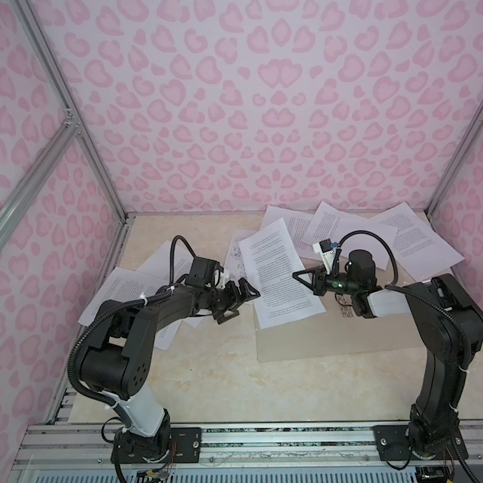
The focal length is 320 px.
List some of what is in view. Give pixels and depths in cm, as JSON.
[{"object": "diagonal aluminium frame bar", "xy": [51, 149], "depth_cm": 84.2}, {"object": "text sheet", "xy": [421, 251], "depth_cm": 111.4}]
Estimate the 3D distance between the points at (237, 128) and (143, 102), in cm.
28.4
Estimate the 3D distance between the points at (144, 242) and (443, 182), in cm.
108.8
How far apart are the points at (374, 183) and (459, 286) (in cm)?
66.3
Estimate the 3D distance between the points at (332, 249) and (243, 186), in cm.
45.6
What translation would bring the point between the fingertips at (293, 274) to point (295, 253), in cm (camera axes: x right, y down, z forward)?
0.5, -6.2, -1.8
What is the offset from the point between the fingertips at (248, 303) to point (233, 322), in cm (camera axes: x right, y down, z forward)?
-4.6, 5.9, 1.2
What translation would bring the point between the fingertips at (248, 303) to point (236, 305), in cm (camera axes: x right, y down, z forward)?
-2.9, -1.4, -9.3
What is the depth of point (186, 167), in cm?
111.3
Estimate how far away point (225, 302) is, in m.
0.840
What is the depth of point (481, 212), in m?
1.000
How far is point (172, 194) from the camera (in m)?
1.205
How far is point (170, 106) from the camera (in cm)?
95.4
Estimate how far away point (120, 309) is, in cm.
52.8
